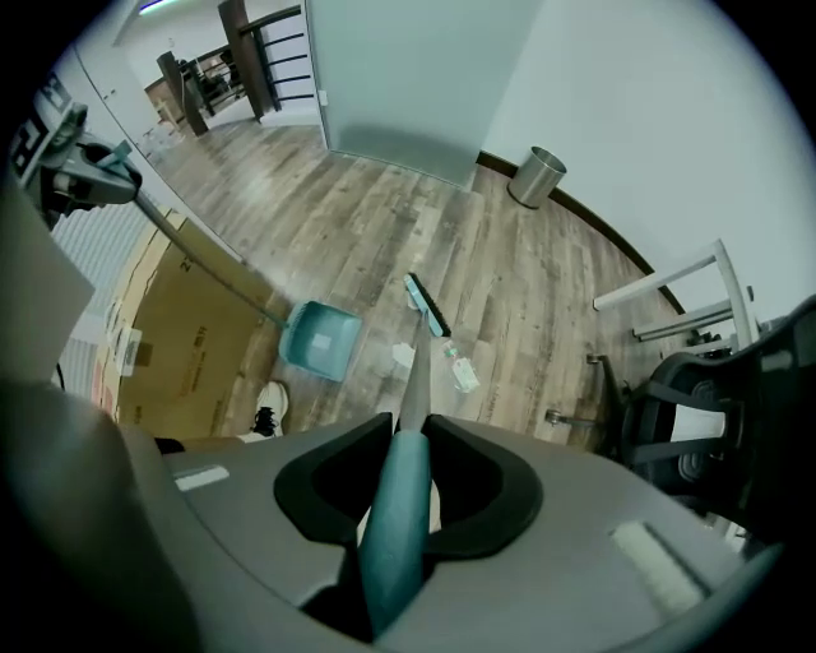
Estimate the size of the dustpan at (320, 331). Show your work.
Physical size ≈ 23.9 cm
Endpoints: (308, 371), (329, 306)
Apparent size = √((329 − 308)² + (371 − 306)²) = 68 px
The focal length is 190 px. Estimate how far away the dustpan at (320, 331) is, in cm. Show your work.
Distance = focal length × physical size ÷ apparent size = 190 × 23.9 ÷ 68 = 66.8 cm
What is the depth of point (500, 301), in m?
0.765
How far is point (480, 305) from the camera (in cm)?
75.0
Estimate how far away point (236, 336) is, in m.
0.539
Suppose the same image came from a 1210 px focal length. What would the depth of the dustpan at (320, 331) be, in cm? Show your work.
Distance = focal length × physical size ÷ apparent size = 1210 × 23.9 ÷ 68 = 425.3 cm
